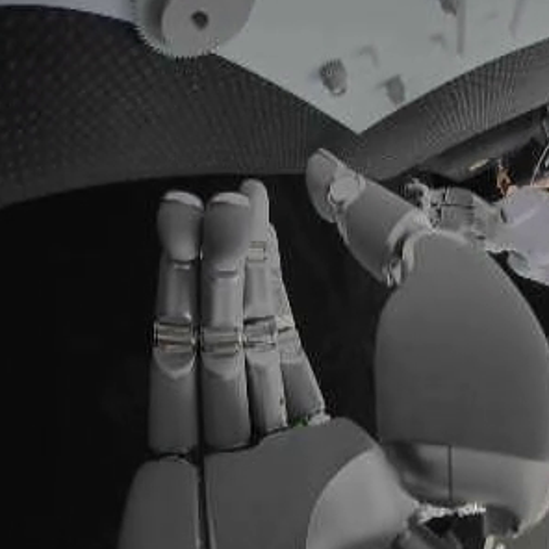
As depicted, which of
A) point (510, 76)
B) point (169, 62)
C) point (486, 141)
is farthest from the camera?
point (486, 141)

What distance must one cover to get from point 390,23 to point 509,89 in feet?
1.180

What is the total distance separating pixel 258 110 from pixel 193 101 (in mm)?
67

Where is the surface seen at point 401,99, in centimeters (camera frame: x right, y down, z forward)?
(12.6, -15.0, 21.4)

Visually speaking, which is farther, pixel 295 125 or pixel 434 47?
pixel 295 125

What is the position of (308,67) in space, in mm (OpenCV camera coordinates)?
(22, -138, 180)

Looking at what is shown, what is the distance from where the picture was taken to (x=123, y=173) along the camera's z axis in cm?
22.2

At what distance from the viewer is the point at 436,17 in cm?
13.3

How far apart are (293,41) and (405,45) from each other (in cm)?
10.8

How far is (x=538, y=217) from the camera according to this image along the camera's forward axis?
7.51 inches

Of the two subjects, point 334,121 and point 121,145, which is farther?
point 334,121

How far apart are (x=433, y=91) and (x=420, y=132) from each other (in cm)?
15.4

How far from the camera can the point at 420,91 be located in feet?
0.812

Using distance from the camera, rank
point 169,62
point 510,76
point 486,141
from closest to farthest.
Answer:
point 169,62
point 510,76
point 486,141

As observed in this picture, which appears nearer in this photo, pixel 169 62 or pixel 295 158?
pixel 169 62

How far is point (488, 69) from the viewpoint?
0.210 metres

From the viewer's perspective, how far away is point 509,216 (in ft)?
0.719

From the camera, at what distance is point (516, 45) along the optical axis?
0.497 feet

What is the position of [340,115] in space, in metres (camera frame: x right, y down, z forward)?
(0.074, -0.155, 0.271)

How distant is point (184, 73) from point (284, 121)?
5.17 inches

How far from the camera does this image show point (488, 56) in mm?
177

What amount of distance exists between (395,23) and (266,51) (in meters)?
0.104

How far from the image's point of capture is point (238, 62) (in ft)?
0.508
